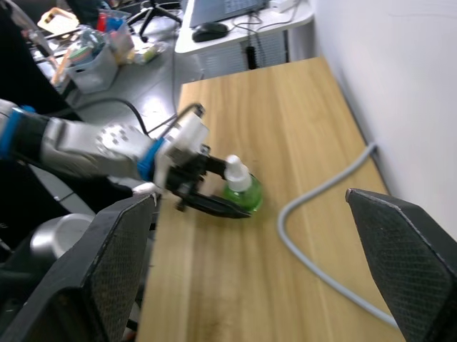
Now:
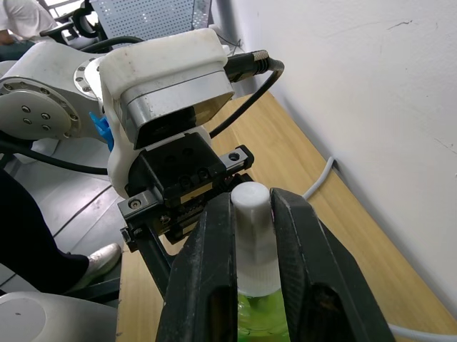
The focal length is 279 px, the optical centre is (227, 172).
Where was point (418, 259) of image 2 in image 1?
hidden
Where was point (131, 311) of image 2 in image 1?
[164, 249]
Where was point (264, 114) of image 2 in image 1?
[314, 85]
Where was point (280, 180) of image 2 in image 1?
[315, 159]
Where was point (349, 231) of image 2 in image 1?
hidden
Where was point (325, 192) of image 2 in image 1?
[357, 177]
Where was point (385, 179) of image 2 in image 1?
[420, 178]
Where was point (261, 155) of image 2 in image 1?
[302, 130]
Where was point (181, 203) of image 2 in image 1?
moved
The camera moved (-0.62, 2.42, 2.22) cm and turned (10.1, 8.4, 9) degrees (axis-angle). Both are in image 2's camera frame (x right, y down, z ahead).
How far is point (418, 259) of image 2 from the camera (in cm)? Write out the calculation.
Match in image 1: hidden, so can't triangulate
Depth by eye ≈ 27.4 cm
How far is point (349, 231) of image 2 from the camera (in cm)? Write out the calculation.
Match in image 1: hidden, so can't triangulate
Depth by eye ≈ 30.3 cm
